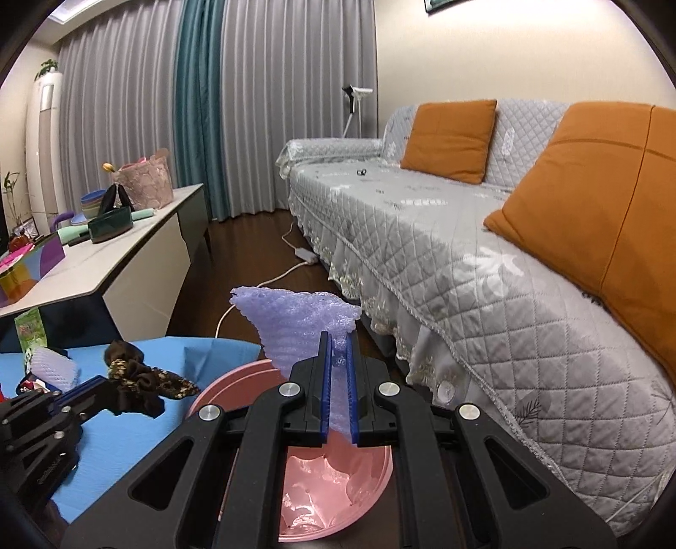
Order the teal panel @ (203, 110) and the long sofa @ (423, 237) by distance to the camera: which is closest?
Answer: the long sofa
how far past the surface at (410, 286) is the surface at (347, 169), depth-wise
Measure in inches.
Answer: 29.8 inches
Determine the distance from the teal panel @ (203, 110) to the surface at (320, 88). Measure in inches.
Answer: 38.3 inches
What is the distance between the camera and the surface at (320, 88), in inches?
Answer: 68.9 inches
